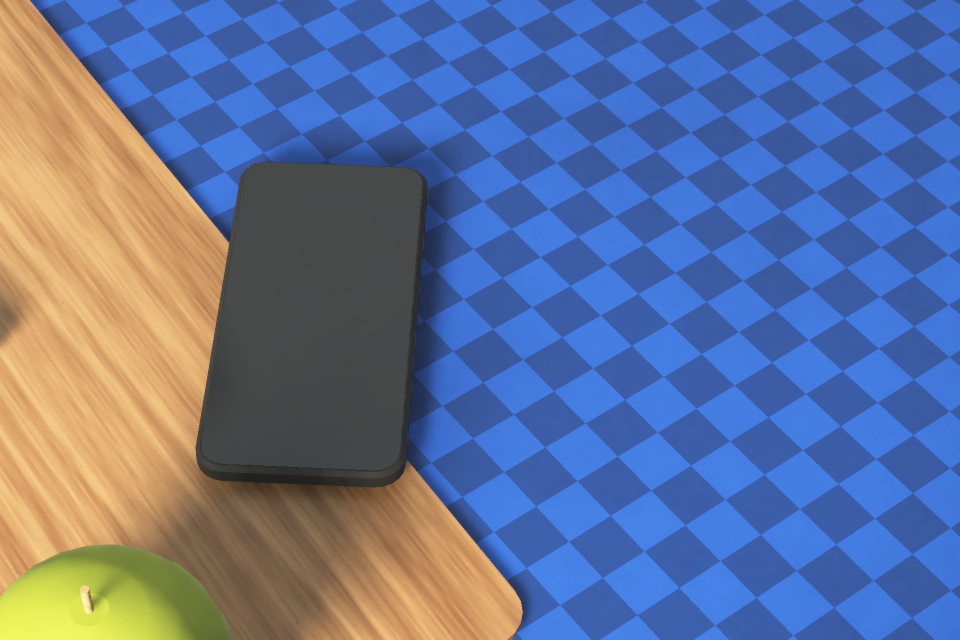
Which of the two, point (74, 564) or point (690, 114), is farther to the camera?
point (690, 114)

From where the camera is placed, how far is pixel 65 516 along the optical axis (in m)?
0.67

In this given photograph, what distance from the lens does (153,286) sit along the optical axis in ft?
2.43

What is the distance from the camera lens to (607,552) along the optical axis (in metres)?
0.67

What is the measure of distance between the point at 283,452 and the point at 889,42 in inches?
12.58

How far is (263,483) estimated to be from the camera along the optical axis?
684mm

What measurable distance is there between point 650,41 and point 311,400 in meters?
0.23

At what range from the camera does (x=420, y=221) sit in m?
0.75

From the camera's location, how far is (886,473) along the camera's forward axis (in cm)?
69.4

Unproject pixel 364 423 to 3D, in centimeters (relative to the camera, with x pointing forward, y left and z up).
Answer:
(69.1, 3.9, -3.5)

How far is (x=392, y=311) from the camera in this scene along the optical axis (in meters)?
0.72

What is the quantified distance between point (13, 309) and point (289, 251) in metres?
0.10

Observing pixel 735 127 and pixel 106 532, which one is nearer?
pixel 106 532

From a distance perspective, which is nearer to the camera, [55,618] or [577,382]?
[55,618]

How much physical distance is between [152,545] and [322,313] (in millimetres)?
106

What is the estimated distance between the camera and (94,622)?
0.57 meters

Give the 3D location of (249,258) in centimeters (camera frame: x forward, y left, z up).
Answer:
(73.9, 8.3, 2.2)
